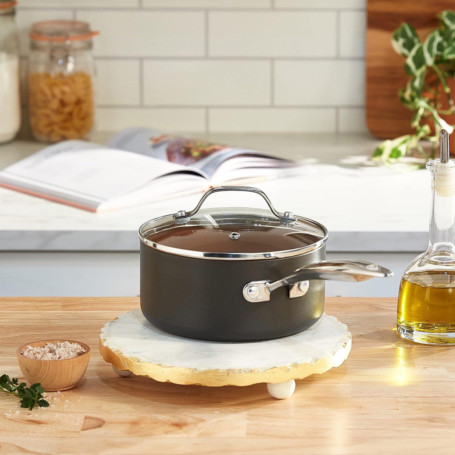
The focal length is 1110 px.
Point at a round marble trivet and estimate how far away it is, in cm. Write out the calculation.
Position in the image: (223, 356)
Edge pixels: (99, 351), (347, 356)
Size in the image = √((347 − 99)² + (356 − 351)²) = 248 px
True size ≈ 21.2 cm
Distance = focal length × true size / size in the image = 1110 × 21.2 / 248 = 94.9 cm
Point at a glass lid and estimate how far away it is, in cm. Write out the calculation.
Position in the image: (233, 233)
Edge pixels: (139, 231), (326, 234)
Size in the image = √((326 − 139)² + (234 − 231)²) = 187 px
True size ≈ 16.7 cm
Distance = focal length × true size / size in the image = 1110 × 16.7 / 187 = 99.1 cm
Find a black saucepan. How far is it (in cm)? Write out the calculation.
Position in the image: (237, 272)
Edge pixels: (140, 272), (392, 272)
Size in the image = 392 − 140 = 252 px
True size ≈ 21.7 cm
Distance = focal length × true size / size in the image = 1110 × 21.7 / 252 = 95.6 cm
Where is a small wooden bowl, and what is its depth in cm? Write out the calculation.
Position in the image: (53, 368)
Edge pixels: (19, 366), (86, 369)
Size in the image = √((86 − 19)² + (369 − 366)²) = 67 px
True size ≈ 5.7 cm
Distance = focal length × true size / size in the image = 1110 × 5.7 / 67 = 94.4 cm
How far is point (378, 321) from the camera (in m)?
1.118
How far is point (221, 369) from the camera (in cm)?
91.8
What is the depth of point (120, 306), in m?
1.164
